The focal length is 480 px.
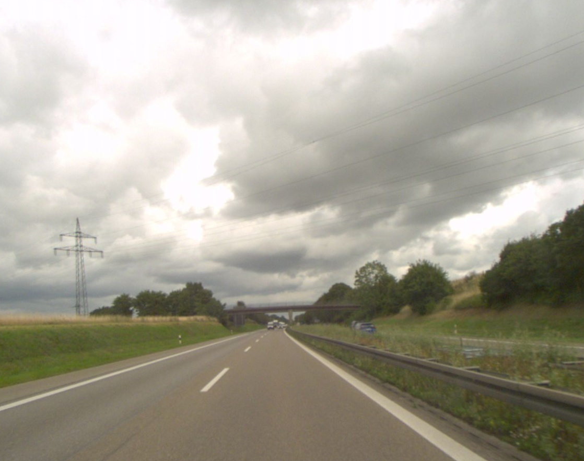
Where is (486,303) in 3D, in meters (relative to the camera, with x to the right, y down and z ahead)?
(19.92, 7.77, 49.91)

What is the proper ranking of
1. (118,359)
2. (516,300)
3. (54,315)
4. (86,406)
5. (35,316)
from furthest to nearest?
1. (516,300)
2. (54,315)
3. (35,316)
4. (118,359)
5. (86,406)

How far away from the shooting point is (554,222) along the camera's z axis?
3707cm

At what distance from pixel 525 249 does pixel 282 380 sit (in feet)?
113

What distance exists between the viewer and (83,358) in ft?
77.9

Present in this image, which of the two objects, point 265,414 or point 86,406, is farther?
point 86,406

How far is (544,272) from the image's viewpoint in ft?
121

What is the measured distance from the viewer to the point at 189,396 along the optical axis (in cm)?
1053

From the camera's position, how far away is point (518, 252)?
4183 centimetres

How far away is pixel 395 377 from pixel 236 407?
430cm

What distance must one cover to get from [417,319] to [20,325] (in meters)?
54.4

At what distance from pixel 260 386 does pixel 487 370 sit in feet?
18.3

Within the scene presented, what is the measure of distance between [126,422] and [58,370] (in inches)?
464

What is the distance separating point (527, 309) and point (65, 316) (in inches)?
1455

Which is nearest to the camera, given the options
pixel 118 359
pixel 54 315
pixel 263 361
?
pixel 263 361

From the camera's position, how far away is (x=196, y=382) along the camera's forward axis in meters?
13.1

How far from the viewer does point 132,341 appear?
1389 inches

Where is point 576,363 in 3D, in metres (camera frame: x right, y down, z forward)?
(4.82, 2.29, 8.09)

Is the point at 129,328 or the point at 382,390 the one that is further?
the point at 129,328

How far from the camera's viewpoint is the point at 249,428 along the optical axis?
7.07 metres

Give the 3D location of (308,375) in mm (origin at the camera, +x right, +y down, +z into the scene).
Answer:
(478, 4449, 14091)

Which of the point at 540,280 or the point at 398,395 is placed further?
the point at 540,280

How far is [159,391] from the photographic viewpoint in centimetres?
1157
